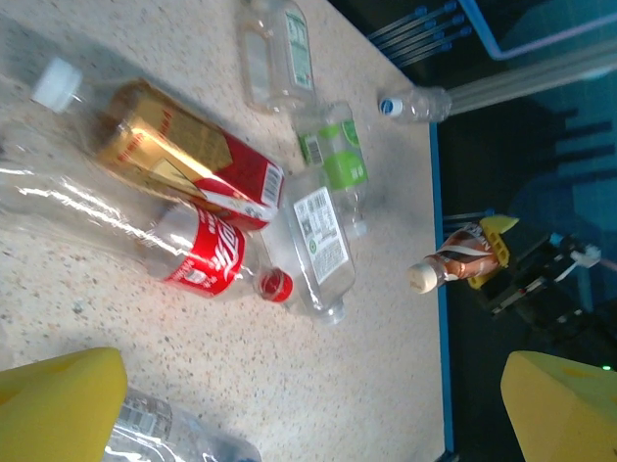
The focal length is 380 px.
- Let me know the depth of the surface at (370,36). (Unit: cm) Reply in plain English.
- The surface at (370,36) appears at a camera distance of 64.0 centimeters.
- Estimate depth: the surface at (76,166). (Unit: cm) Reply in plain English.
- By my estimate, the surface at (76,166) is 23.4 centimeters from the camera.
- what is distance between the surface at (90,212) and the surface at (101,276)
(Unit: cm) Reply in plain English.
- Taking depth into account, the surface at (90,212) and the surface at (101,276) are 5.5 centimeters apart.
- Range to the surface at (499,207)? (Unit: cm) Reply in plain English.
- The surface at (499,207) appears at a camera distance of 75.5 centimeters.
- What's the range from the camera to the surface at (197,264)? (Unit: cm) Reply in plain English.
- Measured from the camera, the surface at (197,264) is 26.2 centimeters away.
